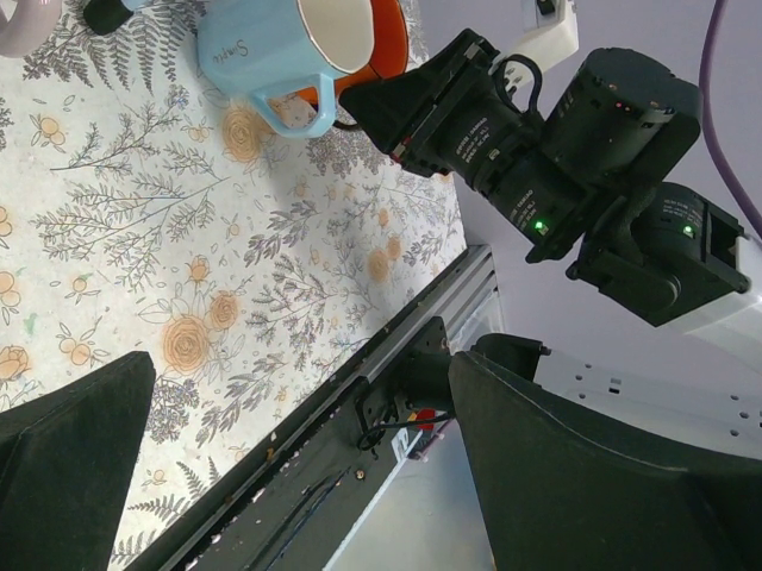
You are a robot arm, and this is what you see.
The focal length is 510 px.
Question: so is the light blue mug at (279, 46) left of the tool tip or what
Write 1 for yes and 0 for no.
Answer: 1

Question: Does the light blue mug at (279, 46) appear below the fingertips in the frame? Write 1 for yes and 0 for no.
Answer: 0

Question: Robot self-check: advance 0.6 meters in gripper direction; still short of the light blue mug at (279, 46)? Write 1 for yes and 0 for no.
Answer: 0

